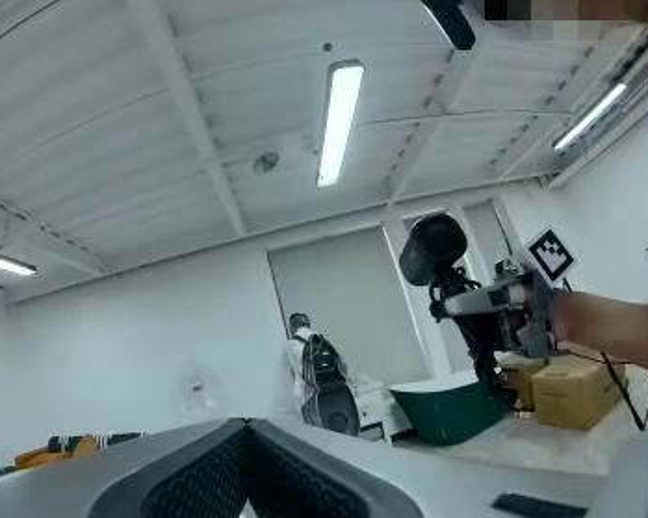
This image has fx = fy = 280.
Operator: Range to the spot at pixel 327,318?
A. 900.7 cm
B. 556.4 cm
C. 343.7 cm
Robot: C
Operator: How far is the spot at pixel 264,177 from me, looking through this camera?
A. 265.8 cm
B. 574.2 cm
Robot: A
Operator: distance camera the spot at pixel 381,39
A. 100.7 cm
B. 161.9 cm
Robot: B
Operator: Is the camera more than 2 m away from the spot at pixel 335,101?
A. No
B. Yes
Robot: A
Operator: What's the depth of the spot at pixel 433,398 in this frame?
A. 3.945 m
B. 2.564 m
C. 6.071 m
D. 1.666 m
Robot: B
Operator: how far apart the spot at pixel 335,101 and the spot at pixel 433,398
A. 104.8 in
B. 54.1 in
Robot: A
